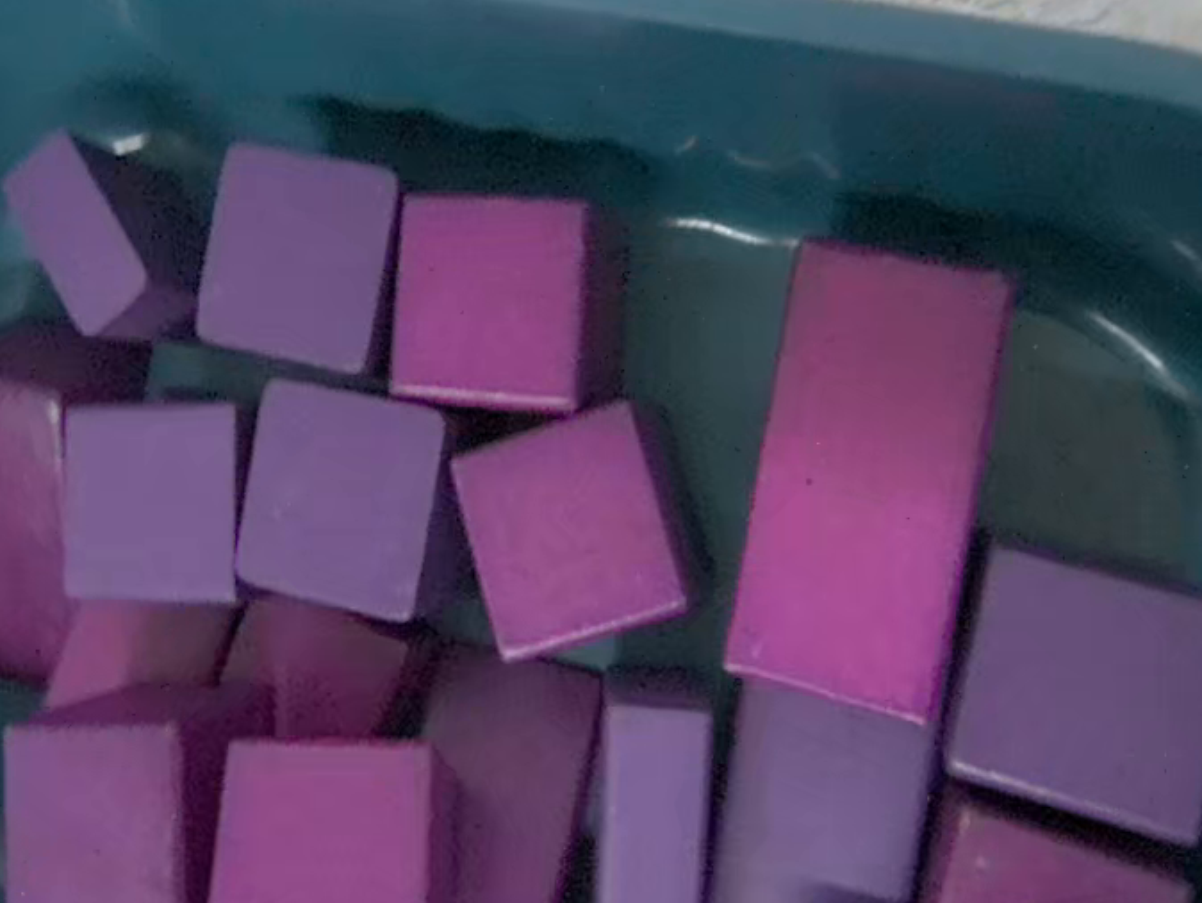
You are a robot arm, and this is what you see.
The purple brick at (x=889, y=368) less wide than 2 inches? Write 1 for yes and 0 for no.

1

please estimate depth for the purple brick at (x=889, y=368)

5.7 inches

